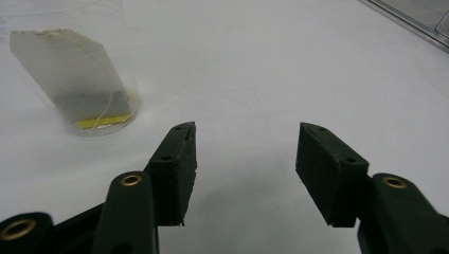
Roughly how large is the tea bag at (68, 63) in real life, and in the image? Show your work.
True size: about 6.1 cm
Edges: (42, 30), (115, 122)
Size in pixels = sqrt((115 - 42)^2 + (122 - 30)^2) = 117 px
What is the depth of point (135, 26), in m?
0.221
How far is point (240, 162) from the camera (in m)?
0.134
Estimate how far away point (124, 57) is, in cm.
18.9
